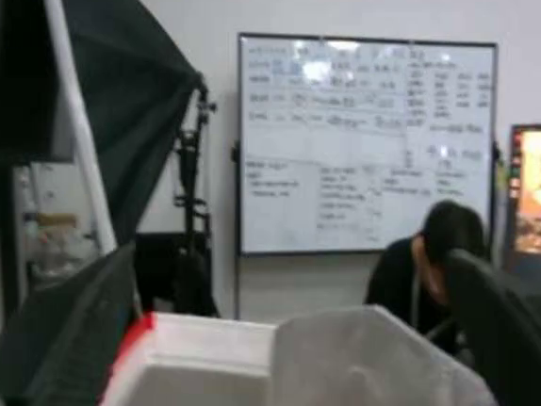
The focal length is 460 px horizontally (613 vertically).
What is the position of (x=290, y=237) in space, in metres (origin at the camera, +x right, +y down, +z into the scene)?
(0.107, 0.145, 2.467)

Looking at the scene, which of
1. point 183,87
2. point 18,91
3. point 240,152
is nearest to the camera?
point 18,91

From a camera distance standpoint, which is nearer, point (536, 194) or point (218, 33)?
point (536, 194)

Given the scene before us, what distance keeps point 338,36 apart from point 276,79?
39.6 centimetres

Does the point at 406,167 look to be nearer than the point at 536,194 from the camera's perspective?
No

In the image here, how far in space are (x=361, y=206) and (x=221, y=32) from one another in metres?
1.021

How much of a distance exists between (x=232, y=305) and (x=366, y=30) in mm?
1337

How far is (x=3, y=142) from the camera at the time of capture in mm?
924

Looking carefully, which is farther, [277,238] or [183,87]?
[277,238]

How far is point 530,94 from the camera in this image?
8.653ft

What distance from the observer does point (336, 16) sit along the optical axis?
2490mm

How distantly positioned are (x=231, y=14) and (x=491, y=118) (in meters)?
1.481

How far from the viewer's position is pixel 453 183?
2.576m

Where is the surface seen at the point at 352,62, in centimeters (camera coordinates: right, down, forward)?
(42.4, -54.9, 245.0)

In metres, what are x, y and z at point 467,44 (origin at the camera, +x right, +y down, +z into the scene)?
(1.058, -0.634, 2.530)

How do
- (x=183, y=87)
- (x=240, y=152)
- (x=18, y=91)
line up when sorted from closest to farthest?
(x=18, y=91) → (x=183, y=87) → (x=240, y=152)

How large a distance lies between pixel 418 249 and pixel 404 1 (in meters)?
1.355

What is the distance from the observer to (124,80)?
3.839 feet

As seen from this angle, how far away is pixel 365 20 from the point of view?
2510mm

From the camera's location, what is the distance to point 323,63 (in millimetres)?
2429

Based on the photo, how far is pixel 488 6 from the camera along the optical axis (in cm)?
258.2

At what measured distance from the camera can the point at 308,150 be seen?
2.443 m

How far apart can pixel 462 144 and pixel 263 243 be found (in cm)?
117.2
